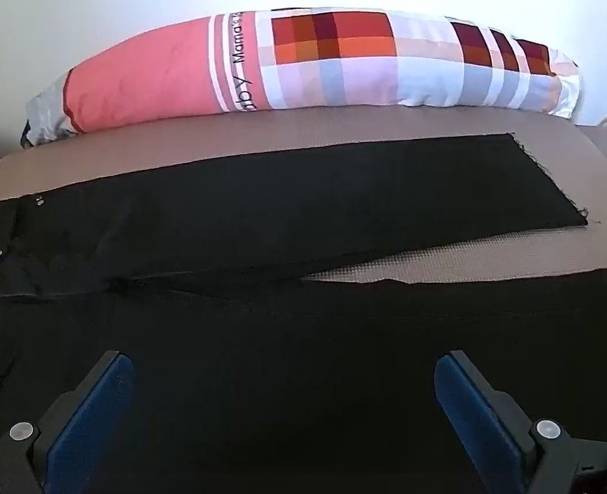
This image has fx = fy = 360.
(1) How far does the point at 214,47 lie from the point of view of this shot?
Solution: 0.471 m.
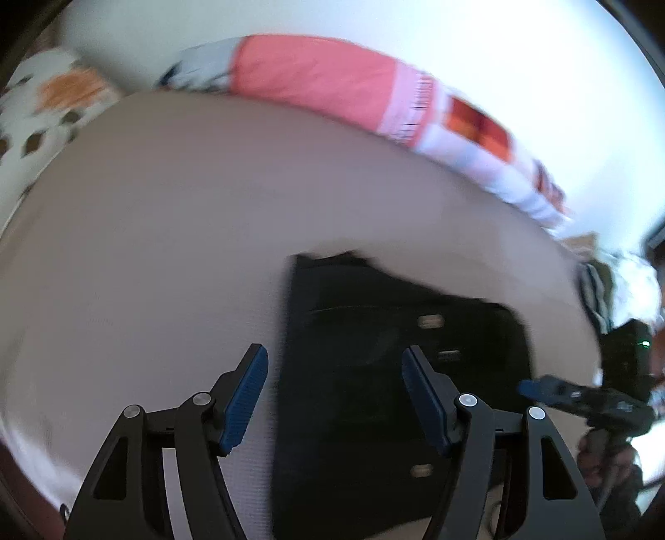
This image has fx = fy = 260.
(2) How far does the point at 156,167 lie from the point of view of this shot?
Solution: 0.250 m.
